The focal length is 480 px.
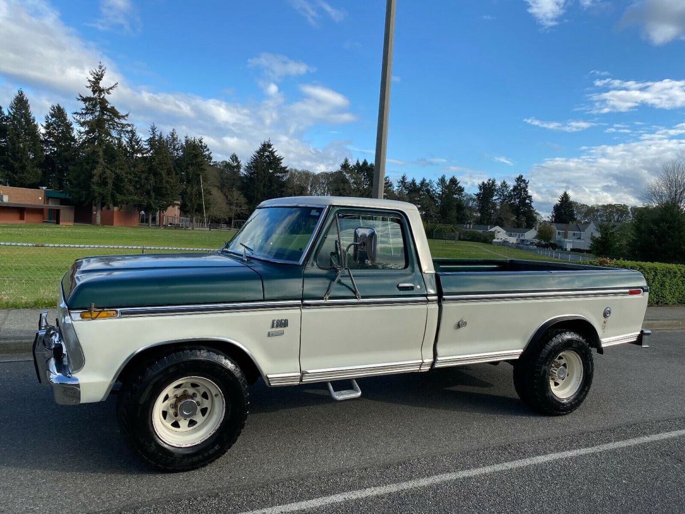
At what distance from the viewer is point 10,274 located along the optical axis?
11.5 m

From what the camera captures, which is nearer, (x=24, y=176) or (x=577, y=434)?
(x=577, y=434)

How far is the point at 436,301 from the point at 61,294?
10.3ft

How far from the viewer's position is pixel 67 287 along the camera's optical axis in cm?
376

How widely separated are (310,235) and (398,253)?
2.76 feet

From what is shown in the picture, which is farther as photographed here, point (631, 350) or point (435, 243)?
point (435, 243)

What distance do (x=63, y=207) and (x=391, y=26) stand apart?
67.4 m

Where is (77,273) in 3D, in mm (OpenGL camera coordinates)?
(-2016, -128, -3660)

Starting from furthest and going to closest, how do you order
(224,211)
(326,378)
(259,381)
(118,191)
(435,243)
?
1. (224,211)
2. (118,191)
3. (435,243)
4. (259,381)
5. (326,378)

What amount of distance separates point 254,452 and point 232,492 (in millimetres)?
590

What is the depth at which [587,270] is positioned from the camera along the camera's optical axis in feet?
18.0

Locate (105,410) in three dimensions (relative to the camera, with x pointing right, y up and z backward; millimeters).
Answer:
(-2195, -1427, -4457)

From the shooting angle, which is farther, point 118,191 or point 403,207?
point 118,191

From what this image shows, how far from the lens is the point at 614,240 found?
1219 inches

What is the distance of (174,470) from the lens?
3.46 m

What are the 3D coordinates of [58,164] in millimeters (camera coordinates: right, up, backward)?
(-45960, 14920, -77750)

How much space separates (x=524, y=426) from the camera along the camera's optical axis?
4613mm

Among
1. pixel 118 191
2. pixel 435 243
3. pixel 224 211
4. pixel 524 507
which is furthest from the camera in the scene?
pixel 224 211

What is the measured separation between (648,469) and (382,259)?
270 cm

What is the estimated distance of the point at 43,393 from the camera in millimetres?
4832

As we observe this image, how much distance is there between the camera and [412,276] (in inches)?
166

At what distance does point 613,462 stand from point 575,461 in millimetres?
321

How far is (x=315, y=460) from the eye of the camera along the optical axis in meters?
3.75
